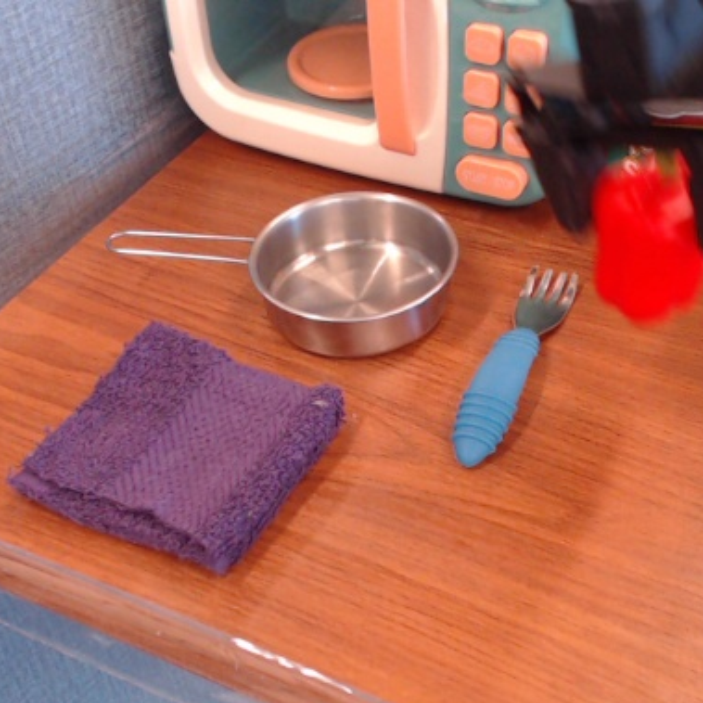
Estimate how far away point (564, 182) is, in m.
0.426
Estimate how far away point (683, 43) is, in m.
0.386
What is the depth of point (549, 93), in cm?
42.0
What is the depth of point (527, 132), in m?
0.417
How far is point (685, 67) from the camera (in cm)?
38.7
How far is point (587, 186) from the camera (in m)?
0.441
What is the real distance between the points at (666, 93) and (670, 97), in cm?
0.3
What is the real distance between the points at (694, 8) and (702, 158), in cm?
5.3
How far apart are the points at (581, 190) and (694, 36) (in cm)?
7.1
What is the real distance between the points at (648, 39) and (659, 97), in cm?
2.2
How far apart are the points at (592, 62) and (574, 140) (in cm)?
4.2
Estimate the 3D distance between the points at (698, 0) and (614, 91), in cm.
4.3
